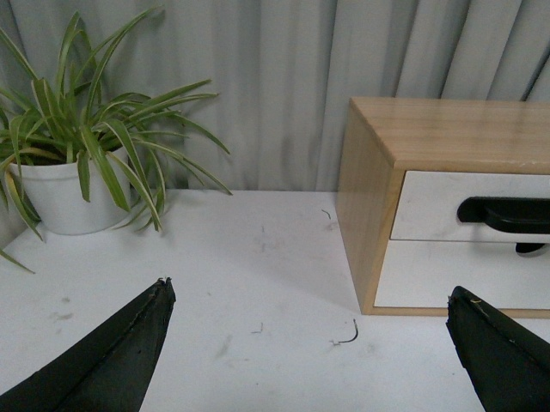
Pulling the drawer at <432, 195> to centre it in the picture: is the trailing edge its left or right side? Format: JSON
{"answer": "right"}
A person stands in front of the camera, facing it. Which of their hands, right or left, is nearer to the handle? Format: JSON
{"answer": "left"}
Between saying the handle is on the photo's right and saying it is on the photo's left, which is the mistake, the second or the first? Format: JSON
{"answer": "the second"}
